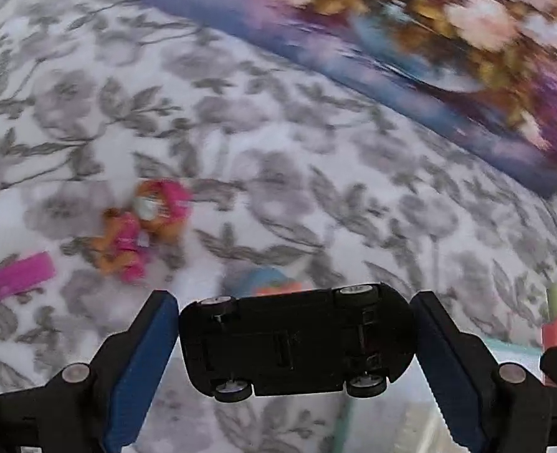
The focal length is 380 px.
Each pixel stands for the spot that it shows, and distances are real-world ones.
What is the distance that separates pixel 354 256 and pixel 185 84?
0.726 ft

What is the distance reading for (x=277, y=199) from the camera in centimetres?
31.4

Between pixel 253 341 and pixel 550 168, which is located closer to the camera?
pixel 253 341

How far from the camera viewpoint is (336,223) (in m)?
0.32

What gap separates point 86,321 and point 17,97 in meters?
0.22

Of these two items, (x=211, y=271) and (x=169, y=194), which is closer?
(x=169, y=194)

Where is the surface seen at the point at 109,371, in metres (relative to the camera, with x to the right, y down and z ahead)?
(-0.037, 0.033, 0.075)

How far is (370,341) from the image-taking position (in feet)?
0.35

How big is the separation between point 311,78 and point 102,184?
247 millimetres

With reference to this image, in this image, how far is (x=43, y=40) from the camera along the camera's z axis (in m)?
0.31

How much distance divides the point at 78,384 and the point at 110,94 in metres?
0.30

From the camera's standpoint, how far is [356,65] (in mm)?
384

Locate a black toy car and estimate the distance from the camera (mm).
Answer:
(295,346), 111 mm

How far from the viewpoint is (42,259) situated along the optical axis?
0.747 feet

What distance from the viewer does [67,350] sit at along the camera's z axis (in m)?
0.22

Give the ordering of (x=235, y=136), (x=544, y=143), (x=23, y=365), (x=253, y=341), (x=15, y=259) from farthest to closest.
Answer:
(x=544, y=143) > (x=235, y=136) > (x=15, y=259) > (x=23, y=365) > (x=253, y=341)

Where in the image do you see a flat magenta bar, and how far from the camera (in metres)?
[5,284], 0.211 metres

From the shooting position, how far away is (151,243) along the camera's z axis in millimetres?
248

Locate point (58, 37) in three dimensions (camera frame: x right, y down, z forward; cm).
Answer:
(-23.5, -19.3, 31.8)
